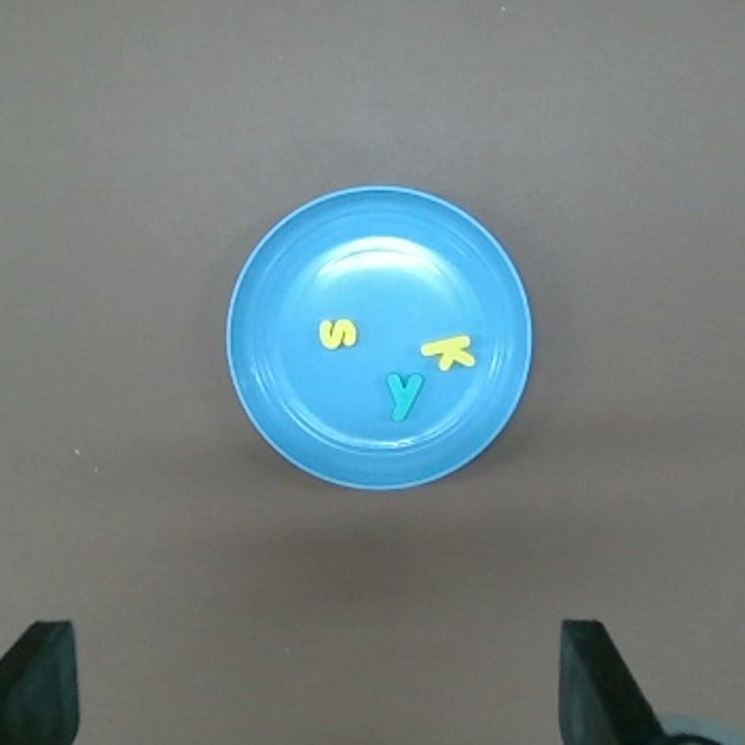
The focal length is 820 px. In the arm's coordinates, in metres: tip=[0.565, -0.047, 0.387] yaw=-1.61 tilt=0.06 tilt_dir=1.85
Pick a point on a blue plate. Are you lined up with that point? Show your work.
Blue plate: at (377, 335)
Where the gripper would land: (389, 360)
Gap right in the image ≈ -0.008 m
Gap up in the image ≈ 0.017 m
Image right, in the arm's axes = (cos(yaw), sin(yaw)) = (cos(-1.61), sin(-1.61)) = (-0.039, -0.999)
Image up, in the arm's axes = (-sin(yaw), cos(yaw)) = (0.999, -0.039)
Move = gap right * image right + gap up * image up = -0.008 * (-0.039, -0.999) + 0.017 * (0.999, -0.039) = (0.017, 0.007) m
Target = tip + move = (0.565, -0.047) + (0.017, 0.007) = (0.582, -0.040) m
Length of the move = sqrt(0.017^2 + 0.007^2) = 0.018 m
Lined up (within 0.02 m)? 0.018 < 0.02, so yes
